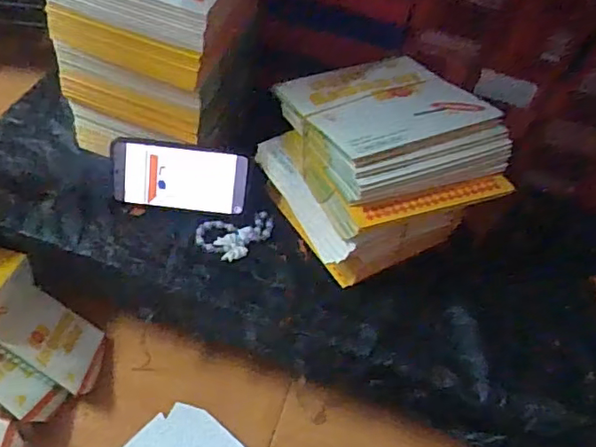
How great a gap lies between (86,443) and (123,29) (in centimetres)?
44.9

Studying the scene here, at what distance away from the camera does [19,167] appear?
64.7 centimetres

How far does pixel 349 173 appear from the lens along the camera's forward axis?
19.95 inches

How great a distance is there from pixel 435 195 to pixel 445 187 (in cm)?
1.3

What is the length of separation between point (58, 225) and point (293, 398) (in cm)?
33.9

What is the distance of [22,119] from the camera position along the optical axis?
705mm

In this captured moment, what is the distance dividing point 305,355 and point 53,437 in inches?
11.84

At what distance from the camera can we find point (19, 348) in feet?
1.854

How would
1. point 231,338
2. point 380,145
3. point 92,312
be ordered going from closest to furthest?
point 380,145 < point 231,338 < point 92,312

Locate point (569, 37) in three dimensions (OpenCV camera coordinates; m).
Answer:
(0.283, -0.194, 0.605)

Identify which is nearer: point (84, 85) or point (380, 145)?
point (380, 145)

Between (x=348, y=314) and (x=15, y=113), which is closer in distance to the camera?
(x=348, y=314)

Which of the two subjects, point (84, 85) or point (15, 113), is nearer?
point (84, 85)

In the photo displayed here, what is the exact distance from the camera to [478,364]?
54.9cm

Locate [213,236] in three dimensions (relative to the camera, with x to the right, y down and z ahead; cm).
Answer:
(-9.7, 1.5, 62.3)

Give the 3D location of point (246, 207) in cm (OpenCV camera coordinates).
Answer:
(-6.2, -1.8, 64.8)

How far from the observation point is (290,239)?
639 mm

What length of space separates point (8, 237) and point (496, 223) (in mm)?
587

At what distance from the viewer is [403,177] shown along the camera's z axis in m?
0.525

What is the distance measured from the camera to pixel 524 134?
2.309 feet

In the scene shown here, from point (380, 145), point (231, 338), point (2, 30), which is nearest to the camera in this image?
point (380, 145)

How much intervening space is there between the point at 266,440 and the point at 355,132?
36.8 centimetres

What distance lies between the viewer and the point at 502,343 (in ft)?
2.317
